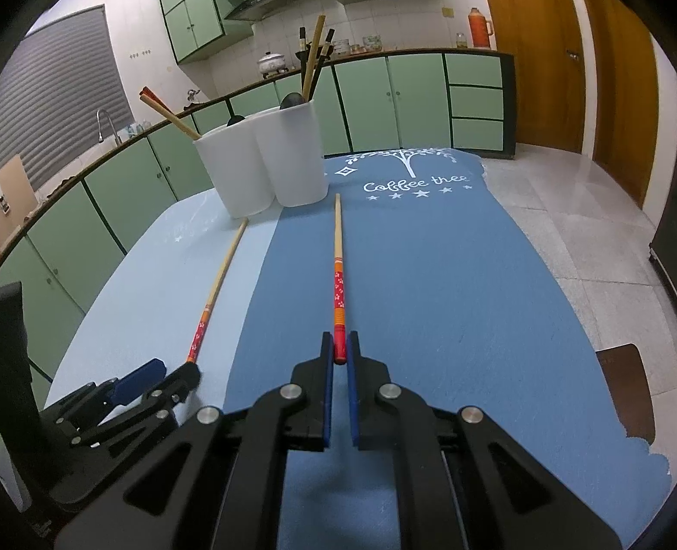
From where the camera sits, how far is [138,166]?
111.9cm

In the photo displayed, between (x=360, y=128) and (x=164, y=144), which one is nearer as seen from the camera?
(x=164, y=144)

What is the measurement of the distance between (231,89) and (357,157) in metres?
2.676

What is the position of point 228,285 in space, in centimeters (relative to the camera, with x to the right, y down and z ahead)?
(-10.4, 1.0, 23.5)

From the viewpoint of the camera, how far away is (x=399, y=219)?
0.254 m

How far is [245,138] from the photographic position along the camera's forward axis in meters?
0.257

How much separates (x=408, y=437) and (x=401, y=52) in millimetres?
1866

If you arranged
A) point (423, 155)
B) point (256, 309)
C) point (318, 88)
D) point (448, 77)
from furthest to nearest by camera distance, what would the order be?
point (318, 88), point (448, 77), point (423, 155), point (256, 309)

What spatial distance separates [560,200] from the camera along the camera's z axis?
3.413ft

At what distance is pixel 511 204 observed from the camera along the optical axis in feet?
3.568

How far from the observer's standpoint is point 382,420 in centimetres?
6.9

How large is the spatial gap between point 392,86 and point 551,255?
4.543 feet

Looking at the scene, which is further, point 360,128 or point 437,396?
point 360,128

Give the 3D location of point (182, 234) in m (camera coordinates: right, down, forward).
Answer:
(-0.238, -0.062, 0.351)

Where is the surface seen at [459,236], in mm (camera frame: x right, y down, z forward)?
(108, -34, 218)

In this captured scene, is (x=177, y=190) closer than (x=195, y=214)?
No

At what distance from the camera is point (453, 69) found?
1.160 metres

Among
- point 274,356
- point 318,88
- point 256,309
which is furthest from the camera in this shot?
point 318,88

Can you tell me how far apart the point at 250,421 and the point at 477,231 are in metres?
0.231

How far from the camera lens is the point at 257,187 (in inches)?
12.24

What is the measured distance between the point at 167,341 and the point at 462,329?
0.780 ft

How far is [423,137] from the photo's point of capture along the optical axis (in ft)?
5.196

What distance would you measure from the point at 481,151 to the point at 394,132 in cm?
62.7
